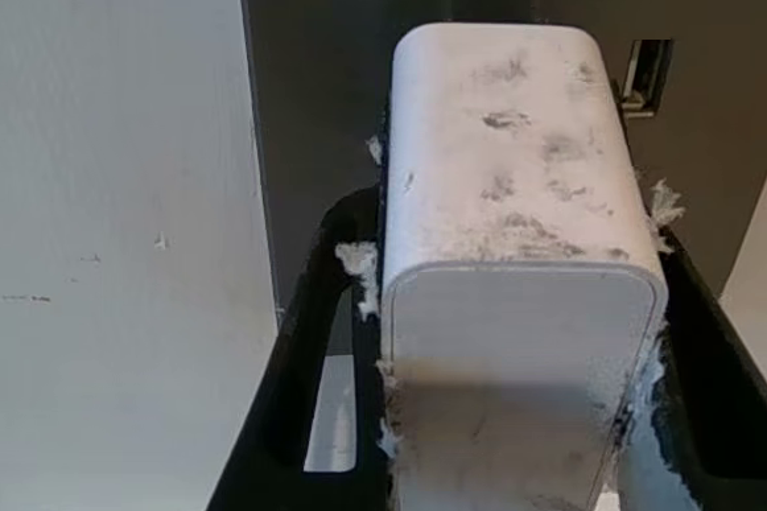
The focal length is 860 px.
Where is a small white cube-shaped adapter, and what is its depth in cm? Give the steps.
Location: (526, 291)
Opposite edges: (383, 279), (663, 279)
Size in pixels = 663 - 383 = 280 px
Real size ~ 2.8 cm
Depth = focal length * real size / size in pixels = 860 * 2.8 / 280 = 8.6 cm
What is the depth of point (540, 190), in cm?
9.1
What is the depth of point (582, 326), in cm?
9.0
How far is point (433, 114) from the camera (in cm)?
10.1
